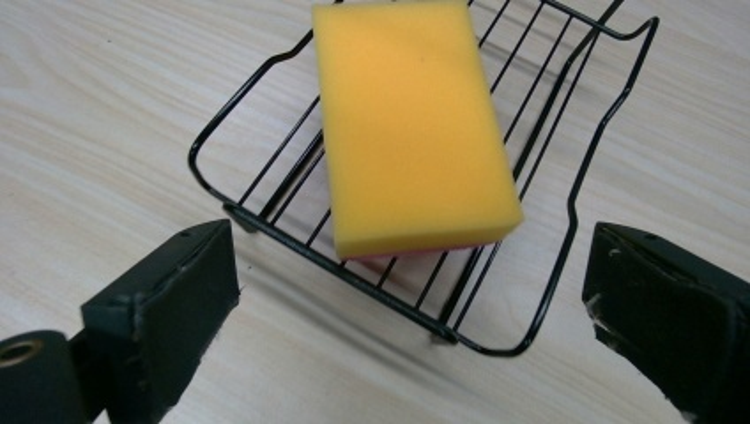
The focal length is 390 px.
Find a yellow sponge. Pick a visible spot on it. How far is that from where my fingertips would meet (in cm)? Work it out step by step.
Where the fingertips would meet: pixel (404, 234), depth ~ 11.2 cm
Yellow sponge: pixel (425, 198), depth ~ 14.0 cm
Ahead = object depth - fingertip depth = 14.0 - 11.2 = 2.8 cm
Right of the fingertips ~ 1.0 cm
Down from the fingertips ~ -1.1 cm
Straight-line distance = sqrt(ahead**2 + right**2 + down**2) = sqrt(2.8**2 + 1.0**2 + (-1.1)**2) = 3.2 cm
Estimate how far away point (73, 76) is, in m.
0.226
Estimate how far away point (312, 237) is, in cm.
19.3
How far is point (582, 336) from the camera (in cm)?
19.0
